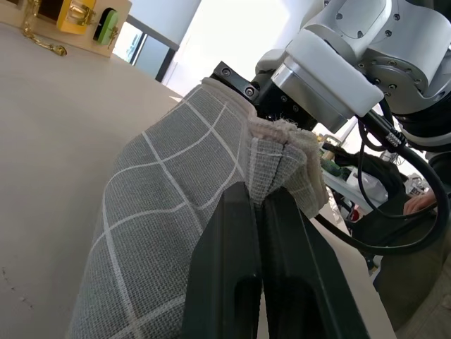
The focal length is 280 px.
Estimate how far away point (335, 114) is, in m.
0.142
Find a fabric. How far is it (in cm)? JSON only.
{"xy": [212, 144], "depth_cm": 14.3}
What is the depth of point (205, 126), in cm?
15.4
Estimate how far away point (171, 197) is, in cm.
12.0
